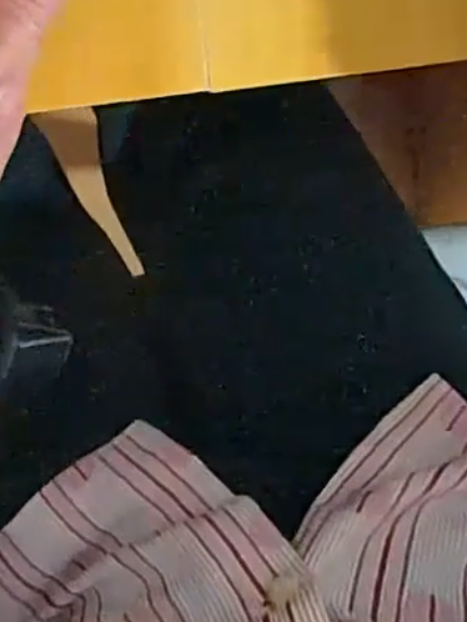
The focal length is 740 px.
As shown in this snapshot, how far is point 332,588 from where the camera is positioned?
310 millimetres

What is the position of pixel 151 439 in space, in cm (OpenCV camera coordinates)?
(-4.2, 6.3, 37.4)

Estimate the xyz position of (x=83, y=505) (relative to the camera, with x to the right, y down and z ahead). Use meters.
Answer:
(-0.073, 0.092, 0.356)

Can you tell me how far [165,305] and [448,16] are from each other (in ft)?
0.689

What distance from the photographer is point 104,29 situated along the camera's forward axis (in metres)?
0.289

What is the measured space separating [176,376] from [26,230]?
121mm

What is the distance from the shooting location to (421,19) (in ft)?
0.982

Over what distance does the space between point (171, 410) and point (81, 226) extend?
4.58 inches

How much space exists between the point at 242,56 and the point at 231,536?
20.1 cm

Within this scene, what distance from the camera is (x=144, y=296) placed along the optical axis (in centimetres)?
42.0

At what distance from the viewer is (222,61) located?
0.990ft

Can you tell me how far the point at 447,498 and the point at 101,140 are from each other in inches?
9.71

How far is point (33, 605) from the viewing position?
34.8cm

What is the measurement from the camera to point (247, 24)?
0.975 ft

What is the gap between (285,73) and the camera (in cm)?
30.4

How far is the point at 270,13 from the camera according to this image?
29.6 cm

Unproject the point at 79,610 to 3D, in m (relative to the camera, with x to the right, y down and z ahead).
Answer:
(-0.070, 0.133, 0.338)

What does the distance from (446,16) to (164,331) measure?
0.718 ft
